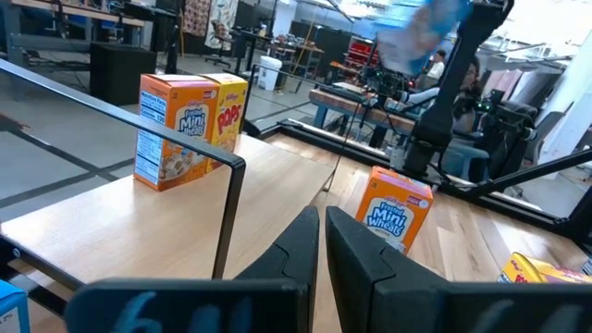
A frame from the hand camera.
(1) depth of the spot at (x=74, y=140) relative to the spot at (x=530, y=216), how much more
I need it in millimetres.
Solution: 1471 millimetres
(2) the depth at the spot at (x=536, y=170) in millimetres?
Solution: 668 millimetres
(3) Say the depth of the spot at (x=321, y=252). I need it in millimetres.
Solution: 381 millimetres
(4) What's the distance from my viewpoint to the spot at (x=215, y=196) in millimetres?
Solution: 360 millimetres
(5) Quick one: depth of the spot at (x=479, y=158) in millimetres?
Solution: 1951 millimetres
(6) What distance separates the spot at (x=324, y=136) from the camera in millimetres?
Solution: 847 millimetres
